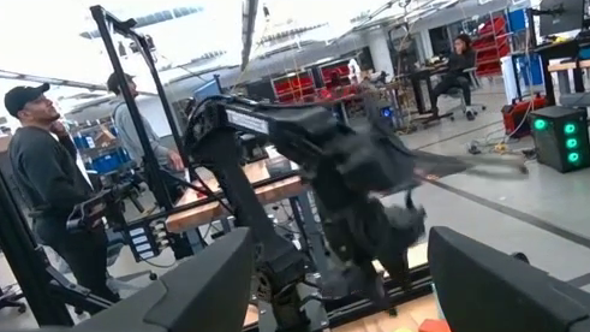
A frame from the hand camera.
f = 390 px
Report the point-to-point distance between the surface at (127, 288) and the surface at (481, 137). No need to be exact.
around 4.0 m

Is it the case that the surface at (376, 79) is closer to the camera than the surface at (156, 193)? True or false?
false

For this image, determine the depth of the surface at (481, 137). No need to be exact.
around 4.5 m

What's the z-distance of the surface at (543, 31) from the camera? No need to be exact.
around 3.8 m

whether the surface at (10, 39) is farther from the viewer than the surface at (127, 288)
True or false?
true

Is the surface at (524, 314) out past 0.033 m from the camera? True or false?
true

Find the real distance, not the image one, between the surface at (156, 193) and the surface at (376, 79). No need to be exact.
around 4.1 m

